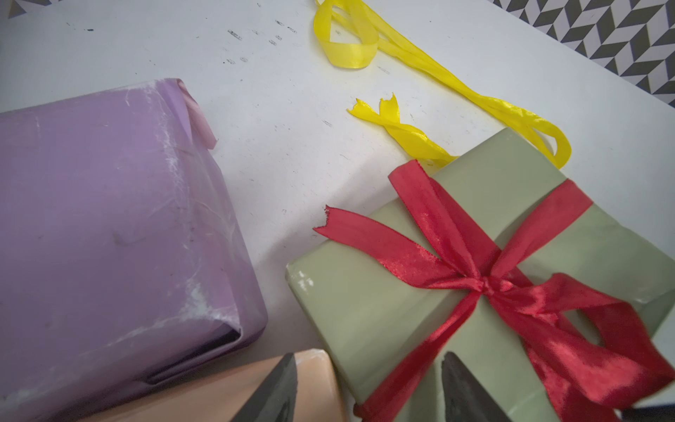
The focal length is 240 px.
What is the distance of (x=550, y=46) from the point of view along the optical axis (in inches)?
12.94

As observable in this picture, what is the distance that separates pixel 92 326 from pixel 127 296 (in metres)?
0.01

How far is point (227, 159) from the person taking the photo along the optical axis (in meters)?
0.20

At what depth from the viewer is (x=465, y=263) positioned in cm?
11.6

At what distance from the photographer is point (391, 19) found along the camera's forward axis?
313 mm

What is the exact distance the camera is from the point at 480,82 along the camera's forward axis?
11.14 inches

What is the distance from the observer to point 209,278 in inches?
3.89

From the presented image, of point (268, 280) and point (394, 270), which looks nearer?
point (394, 270)

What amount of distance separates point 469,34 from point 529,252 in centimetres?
32.9

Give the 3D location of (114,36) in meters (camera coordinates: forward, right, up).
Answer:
(0.252, -0.256, 0.185)

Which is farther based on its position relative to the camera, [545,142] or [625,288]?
[545,142]

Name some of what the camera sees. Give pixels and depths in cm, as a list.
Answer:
- lilac box [109, 219]: 10.3 cm
- olive green box [365, 303]: 11.2 cm

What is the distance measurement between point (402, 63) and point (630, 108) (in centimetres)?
29.2

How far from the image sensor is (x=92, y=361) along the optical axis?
8.4 centimetres

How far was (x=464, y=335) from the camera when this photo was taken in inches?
4.21

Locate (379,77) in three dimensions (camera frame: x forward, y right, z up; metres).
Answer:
(0.266, 0.029, 0.152)

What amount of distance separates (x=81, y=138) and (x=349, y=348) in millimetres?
159

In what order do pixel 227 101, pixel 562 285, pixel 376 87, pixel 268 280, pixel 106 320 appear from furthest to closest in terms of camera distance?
pixel 376 87, pixel 227 101, pixel 268 280, pixel 562 285, pixel 106 320
